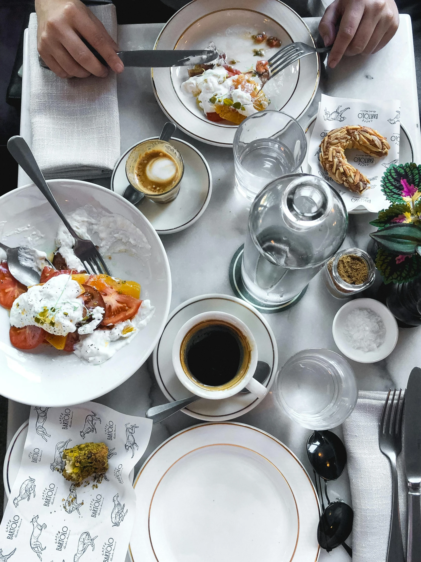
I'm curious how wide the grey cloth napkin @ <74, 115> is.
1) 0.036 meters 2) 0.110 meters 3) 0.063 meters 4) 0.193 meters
2)
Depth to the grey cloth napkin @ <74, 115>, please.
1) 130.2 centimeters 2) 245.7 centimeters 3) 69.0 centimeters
3)
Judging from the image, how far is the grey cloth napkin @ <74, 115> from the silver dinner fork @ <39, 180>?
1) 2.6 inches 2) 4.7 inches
2)
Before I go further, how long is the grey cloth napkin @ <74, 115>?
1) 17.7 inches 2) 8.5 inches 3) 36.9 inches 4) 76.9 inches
2)
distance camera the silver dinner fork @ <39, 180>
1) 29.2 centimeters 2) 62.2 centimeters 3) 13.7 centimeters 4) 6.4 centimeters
2)
